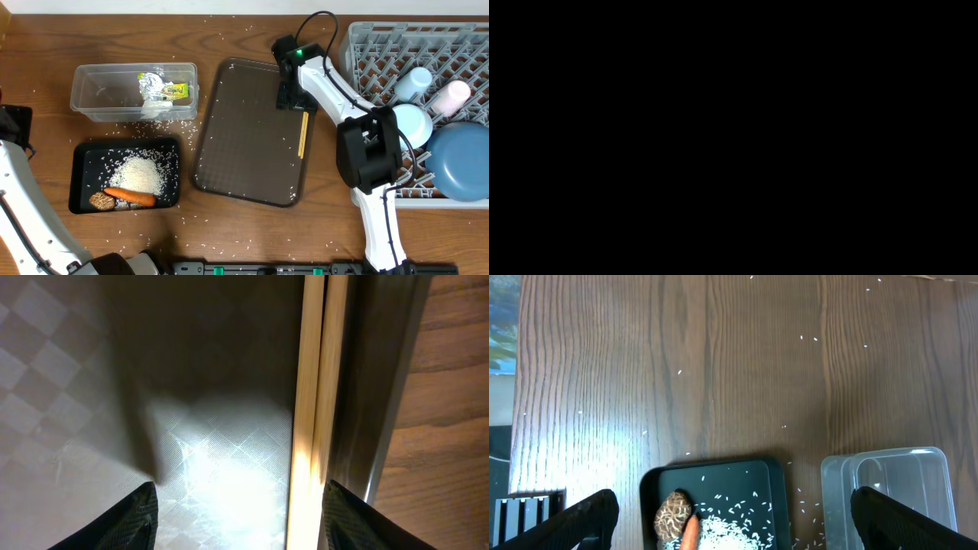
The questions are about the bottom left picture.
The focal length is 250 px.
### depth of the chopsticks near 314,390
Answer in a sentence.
The camera is separated from the chopsticks near 314,390 by 9.3 cm.

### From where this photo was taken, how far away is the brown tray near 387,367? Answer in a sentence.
The distance from the camera to the brown tray near 387,367 is 8.7 cm.

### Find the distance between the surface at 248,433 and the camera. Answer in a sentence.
The scene depth at the surface at 248,433 is 10.2 cm.

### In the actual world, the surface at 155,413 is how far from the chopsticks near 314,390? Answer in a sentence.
From the surface at 155,413 to the chopsticks near 314,390 it is 6.2 cm.

